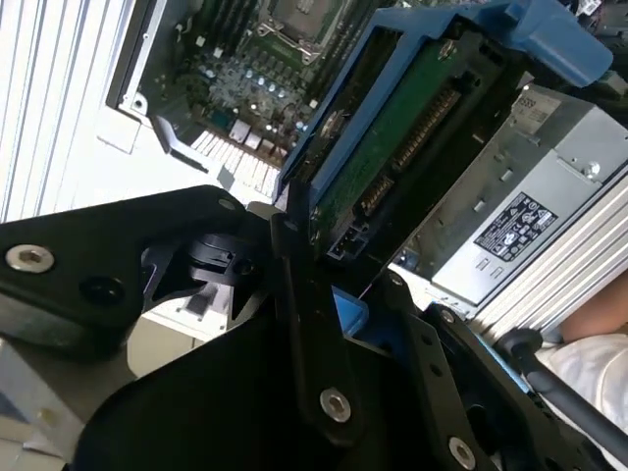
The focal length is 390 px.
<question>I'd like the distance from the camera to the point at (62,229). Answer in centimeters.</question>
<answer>approx. 7.6 cm</answer>
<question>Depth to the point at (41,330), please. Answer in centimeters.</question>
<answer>approx. 6.2 cm</answer>
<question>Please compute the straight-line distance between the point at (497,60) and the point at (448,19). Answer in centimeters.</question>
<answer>approx. 1.9 cm</answer>
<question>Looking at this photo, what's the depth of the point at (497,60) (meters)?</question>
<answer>approx. 0.103 m</answer>
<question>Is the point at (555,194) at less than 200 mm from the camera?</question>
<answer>no</answer>
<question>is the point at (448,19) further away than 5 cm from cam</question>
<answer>yes</answer>
